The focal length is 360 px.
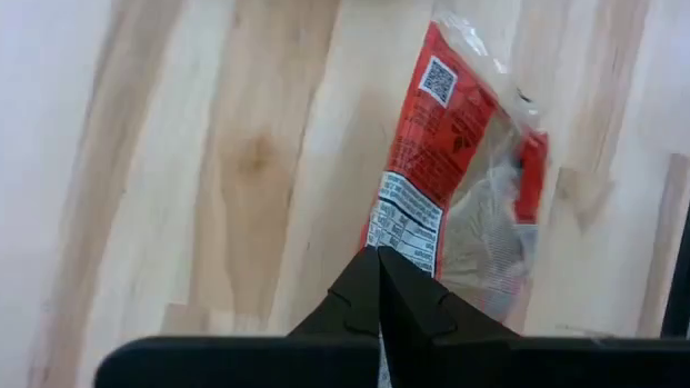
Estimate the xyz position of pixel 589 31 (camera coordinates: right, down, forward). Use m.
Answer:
(0.134, -0.089, 0.195)

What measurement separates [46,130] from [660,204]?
1.039 feet

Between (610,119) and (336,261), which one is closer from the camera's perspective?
(336,261)

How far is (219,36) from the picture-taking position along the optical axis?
0.149 m

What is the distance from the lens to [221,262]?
154 millimetres

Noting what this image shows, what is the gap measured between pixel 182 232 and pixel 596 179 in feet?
0.715

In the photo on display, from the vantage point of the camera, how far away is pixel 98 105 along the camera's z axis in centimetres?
14.0

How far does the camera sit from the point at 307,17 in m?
0.158

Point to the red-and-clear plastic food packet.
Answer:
[459, 189]

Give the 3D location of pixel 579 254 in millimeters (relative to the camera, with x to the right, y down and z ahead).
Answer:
(133, 34, 203)

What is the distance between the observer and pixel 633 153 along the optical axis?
20.8cm

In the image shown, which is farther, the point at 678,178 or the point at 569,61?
the point at 678,178

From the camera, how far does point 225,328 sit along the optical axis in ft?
0.512

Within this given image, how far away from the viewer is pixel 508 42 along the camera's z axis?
183 mm

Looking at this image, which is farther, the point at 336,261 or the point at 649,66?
the point at 649,66

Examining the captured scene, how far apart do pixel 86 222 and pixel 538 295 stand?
0.723 ft

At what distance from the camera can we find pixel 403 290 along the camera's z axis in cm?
7.6

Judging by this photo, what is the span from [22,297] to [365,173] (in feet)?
0.477
